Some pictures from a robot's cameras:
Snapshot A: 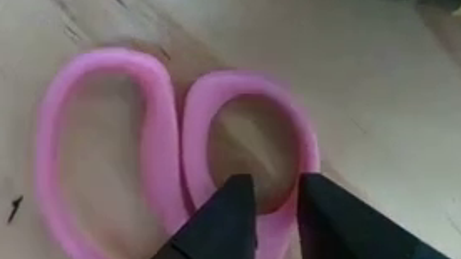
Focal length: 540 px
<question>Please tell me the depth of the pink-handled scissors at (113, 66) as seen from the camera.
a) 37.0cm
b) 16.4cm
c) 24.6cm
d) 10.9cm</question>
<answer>d</answer>
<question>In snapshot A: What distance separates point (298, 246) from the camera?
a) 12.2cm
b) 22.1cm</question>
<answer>a</answer>
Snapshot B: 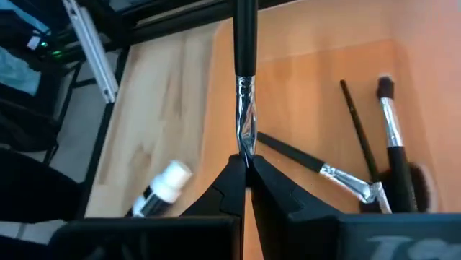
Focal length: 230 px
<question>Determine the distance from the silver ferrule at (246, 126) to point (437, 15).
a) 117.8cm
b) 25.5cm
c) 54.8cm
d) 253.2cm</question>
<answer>b</answer>
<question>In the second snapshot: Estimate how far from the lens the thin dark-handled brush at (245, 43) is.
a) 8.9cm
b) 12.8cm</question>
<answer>a</answer>
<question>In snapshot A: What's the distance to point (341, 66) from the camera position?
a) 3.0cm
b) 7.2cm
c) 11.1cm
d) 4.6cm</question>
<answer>c</answer>
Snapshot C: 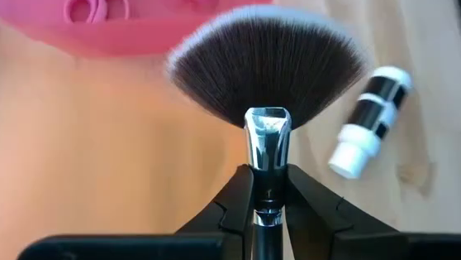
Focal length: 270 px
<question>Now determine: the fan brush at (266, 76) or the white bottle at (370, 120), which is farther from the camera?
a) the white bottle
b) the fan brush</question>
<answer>a</answer>
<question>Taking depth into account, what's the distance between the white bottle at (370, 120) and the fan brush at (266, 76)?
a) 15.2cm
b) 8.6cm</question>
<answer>a</answer>
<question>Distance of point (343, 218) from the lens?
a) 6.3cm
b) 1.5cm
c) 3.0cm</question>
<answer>a</answer>
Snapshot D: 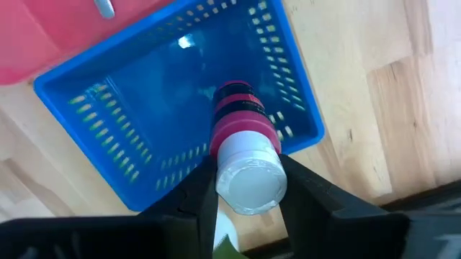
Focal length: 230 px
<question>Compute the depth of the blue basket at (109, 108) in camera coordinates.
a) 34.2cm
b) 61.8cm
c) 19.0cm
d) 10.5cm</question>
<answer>c</answer>
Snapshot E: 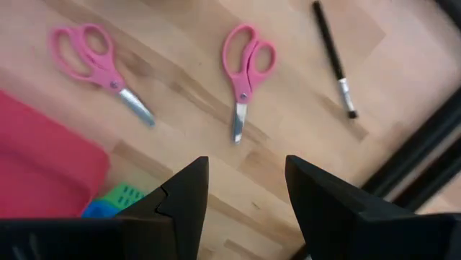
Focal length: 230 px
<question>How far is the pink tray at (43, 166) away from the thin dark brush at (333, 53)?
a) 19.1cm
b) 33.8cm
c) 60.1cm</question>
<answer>b</answer>
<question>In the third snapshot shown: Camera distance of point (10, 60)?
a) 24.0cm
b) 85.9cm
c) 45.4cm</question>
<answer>a</answer>
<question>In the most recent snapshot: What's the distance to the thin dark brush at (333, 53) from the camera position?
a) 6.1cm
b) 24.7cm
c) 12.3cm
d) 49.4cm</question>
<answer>b</answer>
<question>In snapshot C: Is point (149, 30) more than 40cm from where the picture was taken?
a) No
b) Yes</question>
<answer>a</answer>
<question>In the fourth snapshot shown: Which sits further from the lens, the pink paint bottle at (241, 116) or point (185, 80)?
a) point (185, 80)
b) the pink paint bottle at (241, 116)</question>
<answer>a</answer>
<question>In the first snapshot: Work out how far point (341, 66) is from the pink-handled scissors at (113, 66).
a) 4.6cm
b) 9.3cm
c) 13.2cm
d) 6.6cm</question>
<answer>a</answer>
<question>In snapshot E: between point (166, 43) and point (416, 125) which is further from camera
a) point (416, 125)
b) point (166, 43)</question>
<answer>a</answer>
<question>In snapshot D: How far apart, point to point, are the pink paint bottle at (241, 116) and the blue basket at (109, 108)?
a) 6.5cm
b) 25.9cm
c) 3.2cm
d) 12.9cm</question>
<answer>d</answer>
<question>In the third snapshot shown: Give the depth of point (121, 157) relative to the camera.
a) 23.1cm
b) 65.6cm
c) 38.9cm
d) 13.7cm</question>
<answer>a</answer>
